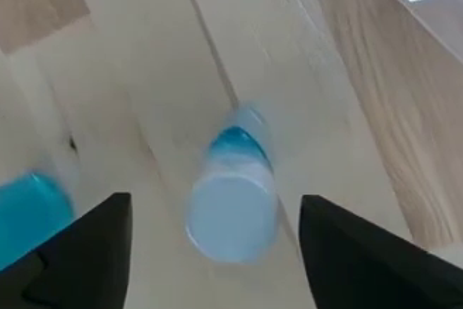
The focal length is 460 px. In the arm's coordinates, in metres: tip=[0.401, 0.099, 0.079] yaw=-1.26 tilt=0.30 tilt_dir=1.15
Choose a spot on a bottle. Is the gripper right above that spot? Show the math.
Bottle: at (230, 226)
Spot straight below the gripper: (216, 212)
Error right in the picture ≈ 0.004 m
Error up in the picture ≈ -0.002 m
Picture right, in the arm's axes = (cos(yaw), sin(yaw)) = (cos(-1.26), sin(-1.26)) = (0.306, -0.952)
Picture up, in the arm's axes = (-sin(yaw), cos(yaw)) = (0.952, 0.306)
Move = error right · picture right + error up · picture up = 0.004 · (0.306, -0.952) + (-0.002) · (0.952, 0.306) = (-0.001, -0.004) m
Target = tip + move = (0.401, 0.099) + (-0.001, -0.004) = (0.400, 0.095) m
Distance to move = √((-0.001)² + (-0.004)²) = 0.004 m
Lined up (within 0.02 m)? 0.004 < 0.02, so yes
